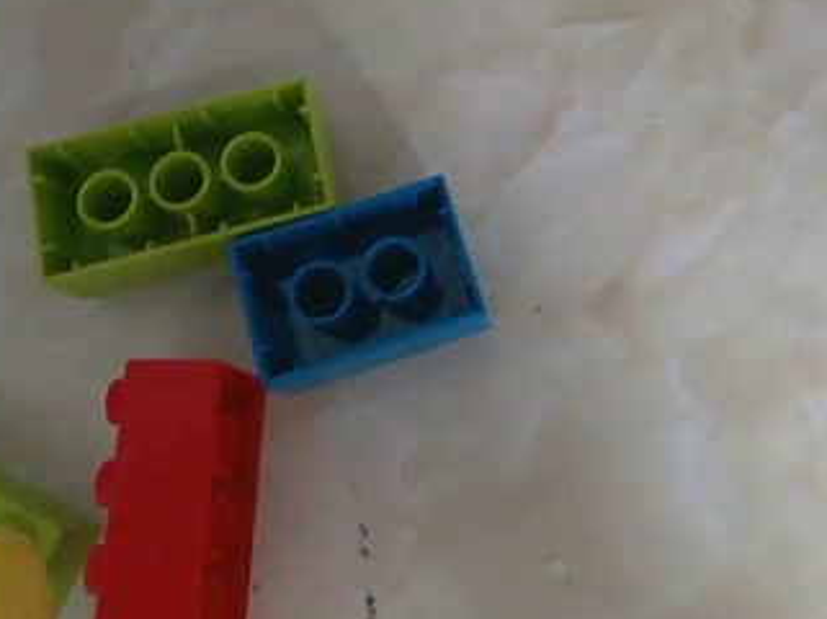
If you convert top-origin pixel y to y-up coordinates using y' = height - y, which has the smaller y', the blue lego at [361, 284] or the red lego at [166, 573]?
the red lego
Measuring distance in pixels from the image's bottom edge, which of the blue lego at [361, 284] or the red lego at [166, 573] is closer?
the red lego
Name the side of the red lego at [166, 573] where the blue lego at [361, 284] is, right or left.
right
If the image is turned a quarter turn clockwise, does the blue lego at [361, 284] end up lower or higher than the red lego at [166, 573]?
lower
